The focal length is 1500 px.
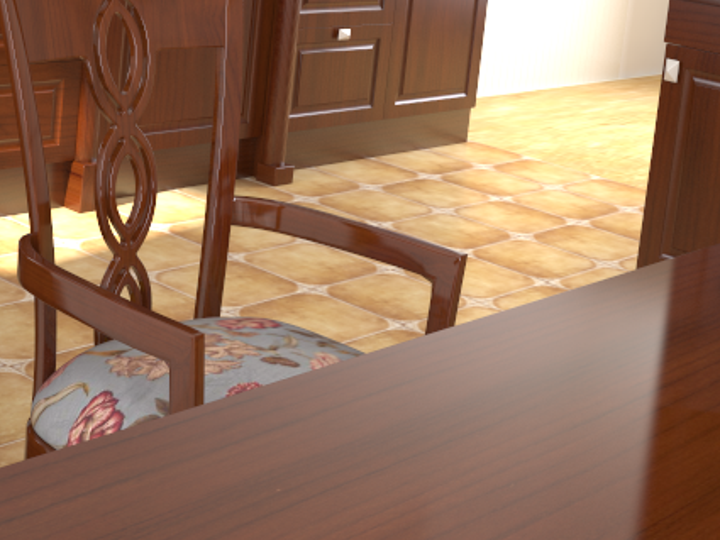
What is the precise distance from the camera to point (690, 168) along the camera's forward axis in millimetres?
3410

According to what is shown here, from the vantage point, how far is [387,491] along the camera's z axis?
0.88 metres

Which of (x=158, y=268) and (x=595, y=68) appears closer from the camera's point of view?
(x=158, y=268)

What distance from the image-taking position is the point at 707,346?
117 cm

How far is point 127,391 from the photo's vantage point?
1442mm

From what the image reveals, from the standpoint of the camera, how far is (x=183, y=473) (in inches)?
34.4

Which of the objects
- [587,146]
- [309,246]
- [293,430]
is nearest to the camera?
[293,430]

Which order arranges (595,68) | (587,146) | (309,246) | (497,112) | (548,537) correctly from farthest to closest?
(595,68) > (497,112) > (587,146) > (309,246) > (548,537)

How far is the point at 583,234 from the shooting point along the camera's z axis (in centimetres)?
430

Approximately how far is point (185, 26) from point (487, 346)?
2.19 feet

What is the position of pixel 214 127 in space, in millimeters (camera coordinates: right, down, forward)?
(-163, -158, 1674)

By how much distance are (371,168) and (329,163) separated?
14 cm

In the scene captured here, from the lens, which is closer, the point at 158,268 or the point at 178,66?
the point at 158,268

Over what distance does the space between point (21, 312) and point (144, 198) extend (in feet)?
5.62

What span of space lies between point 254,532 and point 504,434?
0.70ft

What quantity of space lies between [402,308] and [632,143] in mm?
2382

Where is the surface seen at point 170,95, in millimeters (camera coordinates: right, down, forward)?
(-528, -482, 4158)

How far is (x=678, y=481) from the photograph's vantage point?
929mm

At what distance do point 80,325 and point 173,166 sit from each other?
1.14 m

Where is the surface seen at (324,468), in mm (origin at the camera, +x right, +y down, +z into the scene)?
(-20, 112, 898)

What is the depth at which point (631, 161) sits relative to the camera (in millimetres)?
5326

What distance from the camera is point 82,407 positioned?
4.77ft

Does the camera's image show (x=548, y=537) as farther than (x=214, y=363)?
No
